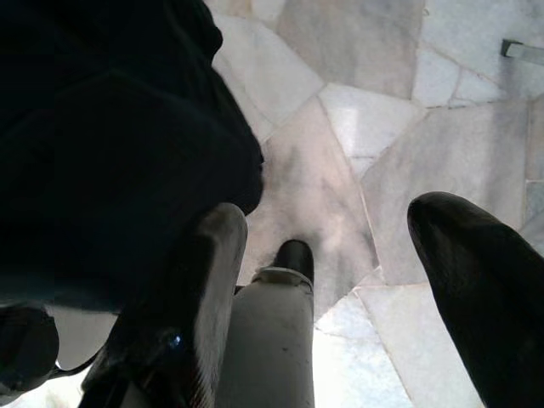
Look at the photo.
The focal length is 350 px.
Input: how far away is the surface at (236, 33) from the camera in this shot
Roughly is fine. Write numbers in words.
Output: sixty-one centimetres
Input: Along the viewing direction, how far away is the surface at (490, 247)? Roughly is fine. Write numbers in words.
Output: seven centimetres
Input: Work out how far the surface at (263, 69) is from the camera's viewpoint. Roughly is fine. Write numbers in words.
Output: sixty centimetres
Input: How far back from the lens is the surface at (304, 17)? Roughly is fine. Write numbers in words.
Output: sixty centimetres
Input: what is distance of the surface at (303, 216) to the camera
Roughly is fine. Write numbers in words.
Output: sixty-one centimetres
